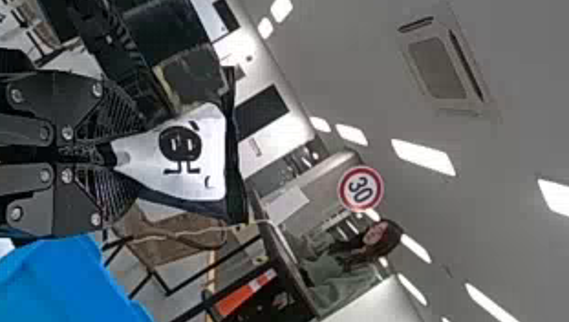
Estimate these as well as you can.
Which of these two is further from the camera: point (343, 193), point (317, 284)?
point (343, 193)

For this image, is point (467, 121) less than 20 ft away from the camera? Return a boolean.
True

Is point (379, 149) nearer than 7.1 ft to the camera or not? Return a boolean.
False

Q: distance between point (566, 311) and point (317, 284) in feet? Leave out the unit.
8.2

